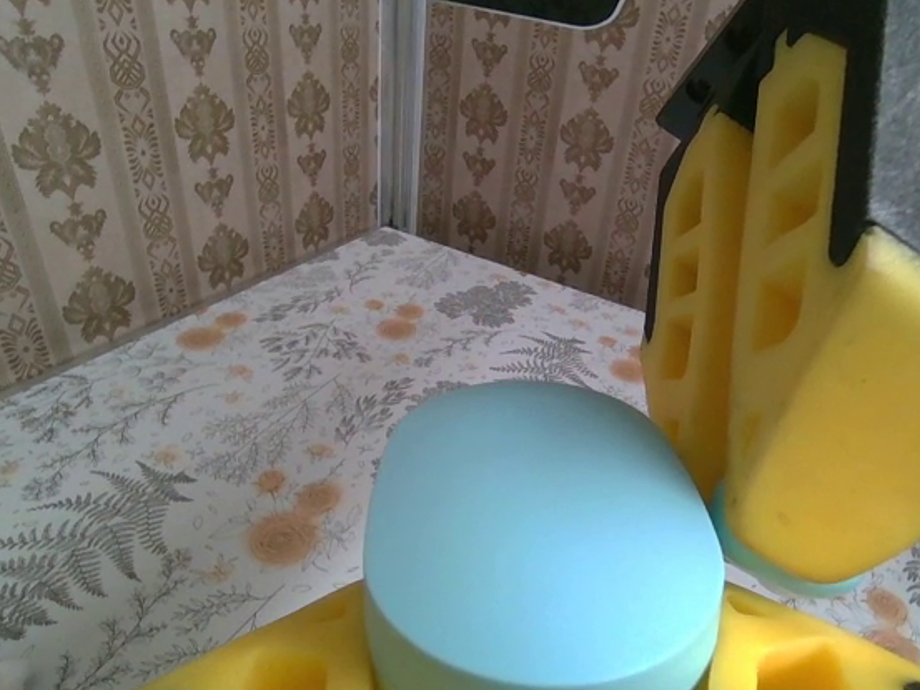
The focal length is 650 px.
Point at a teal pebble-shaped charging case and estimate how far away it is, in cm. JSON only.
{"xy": [546, 574], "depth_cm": 6.2}
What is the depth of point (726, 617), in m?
0.07
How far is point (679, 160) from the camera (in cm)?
11.3
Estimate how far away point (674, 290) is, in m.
0.10
